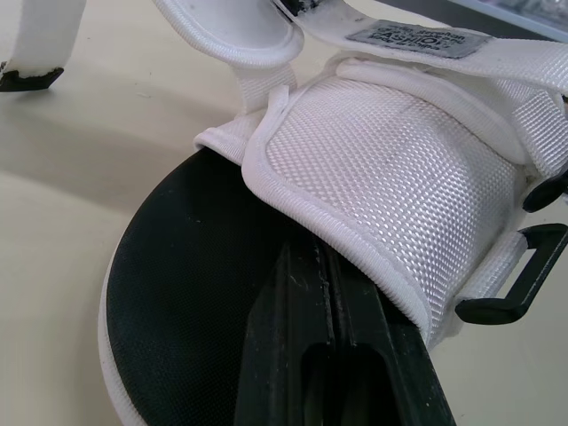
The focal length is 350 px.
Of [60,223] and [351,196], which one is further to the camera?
[60,223]

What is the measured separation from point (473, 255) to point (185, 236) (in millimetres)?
79

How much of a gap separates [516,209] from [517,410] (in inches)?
2.47

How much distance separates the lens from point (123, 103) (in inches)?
6.46

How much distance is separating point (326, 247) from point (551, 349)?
0.12 meters

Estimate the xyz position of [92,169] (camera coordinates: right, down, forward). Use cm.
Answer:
(-7.3, -1.6, 13.2)

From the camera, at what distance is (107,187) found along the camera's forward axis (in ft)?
0.42

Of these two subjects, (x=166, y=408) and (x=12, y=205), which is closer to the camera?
(x=166, y=408)

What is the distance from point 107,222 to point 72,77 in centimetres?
9.8

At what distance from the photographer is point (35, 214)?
112 millimetres

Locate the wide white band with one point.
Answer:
(390,169)

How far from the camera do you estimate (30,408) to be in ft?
0.25

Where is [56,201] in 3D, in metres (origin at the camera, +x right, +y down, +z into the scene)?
(-0.078, -0.004, 0.118)

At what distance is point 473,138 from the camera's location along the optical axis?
3.77 inches

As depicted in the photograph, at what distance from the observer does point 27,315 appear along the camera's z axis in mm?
90

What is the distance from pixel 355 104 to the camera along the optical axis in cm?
9.7

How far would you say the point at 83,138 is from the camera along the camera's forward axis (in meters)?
0.14

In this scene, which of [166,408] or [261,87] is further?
[261,87]
